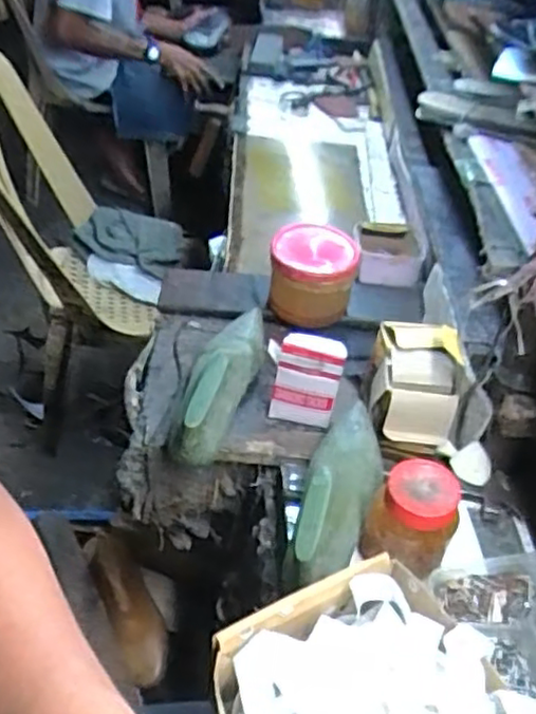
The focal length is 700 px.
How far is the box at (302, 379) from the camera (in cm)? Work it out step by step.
Endpoints: (307, 333), (307, 425)
Actual span ≈ 10.9 cm
Span in the image = 425 - 333 = 92 px
Distance = focal length * actual span / span in the image = 700 * 10.9 / 92 = 82.9 cm
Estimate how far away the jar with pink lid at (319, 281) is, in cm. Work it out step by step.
Endpoints: (313, 223), (313, 328)
Actual span ≈ 14.5 cm
Span in the image = 328 - 223 = 105 px
Distance = focal length * actual span / span in the image = 700 * 14.5 / 105 = 96.7 cm
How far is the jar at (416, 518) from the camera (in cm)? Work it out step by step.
Endpoints: (435, 460), (398, 561)
Actual span ≈ 10.5 cm
Span in the image = sqrt((435 - 398)^2 + (561 - 460)^2) = 108 px
Distance = focal length * actual span / span in the image = 700 * 10.5 / 108 = 68.1 cm
